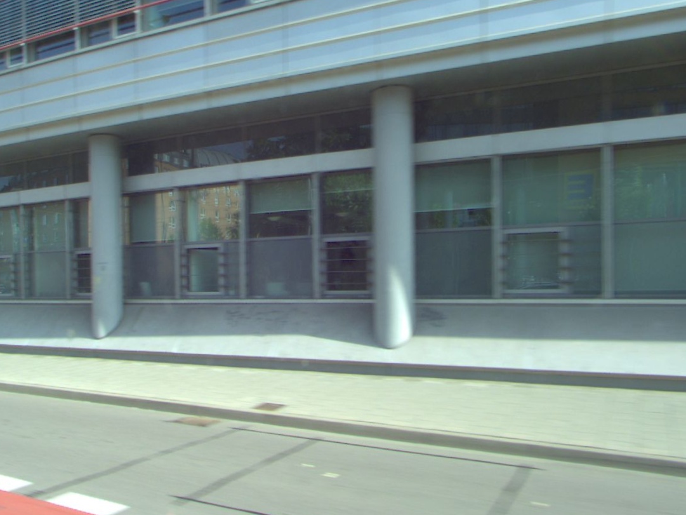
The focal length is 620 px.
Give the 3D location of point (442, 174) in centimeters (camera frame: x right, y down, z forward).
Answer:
(161, -131, 1074)

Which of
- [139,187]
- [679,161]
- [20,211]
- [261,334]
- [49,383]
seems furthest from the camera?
[20,211]

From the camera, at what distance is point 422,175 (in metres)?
10.8

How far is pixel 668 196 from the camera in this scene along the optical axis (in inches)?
382

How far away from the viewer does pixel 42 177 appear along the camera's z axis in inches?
546

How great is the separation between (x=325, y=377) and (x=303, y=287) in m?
2.22

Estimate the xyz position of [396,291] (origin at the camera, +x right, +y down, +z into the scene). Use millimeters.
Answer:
(796, 511, 9818)

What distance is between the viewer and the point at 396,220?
9.88m

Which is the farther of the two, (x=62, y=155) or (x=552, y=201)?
(x=62, y=155)

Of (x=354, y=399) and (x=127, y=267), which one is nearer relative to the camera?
(x=354, y=399)

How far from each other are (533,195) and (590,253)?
47.7 inches

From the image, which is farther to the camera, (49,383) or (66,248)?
(66,248)

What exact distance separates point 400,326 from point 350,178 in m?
2.92

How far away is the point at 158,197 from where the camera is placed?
1280 centimetres

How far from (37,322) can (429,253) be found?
8633 millimetres

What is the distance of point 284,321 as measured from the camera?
35.6 ft

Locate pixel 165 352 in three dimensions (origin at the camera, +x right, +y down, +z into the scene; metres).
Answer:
(-3.28, 1.68, 11.15)

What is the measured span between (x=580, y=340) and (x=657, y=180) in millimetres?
2562

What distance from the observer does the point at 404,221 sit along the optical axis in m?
9.88

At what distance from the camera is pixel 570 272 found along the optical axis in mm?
9808

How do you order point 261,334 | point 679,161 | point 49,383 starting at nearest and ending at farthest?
1. point 49,383
2. point 679,161
3. point 261,334

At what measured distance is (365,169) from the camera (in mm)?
10866

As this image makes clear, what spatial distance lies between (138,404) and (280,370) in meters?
2.78
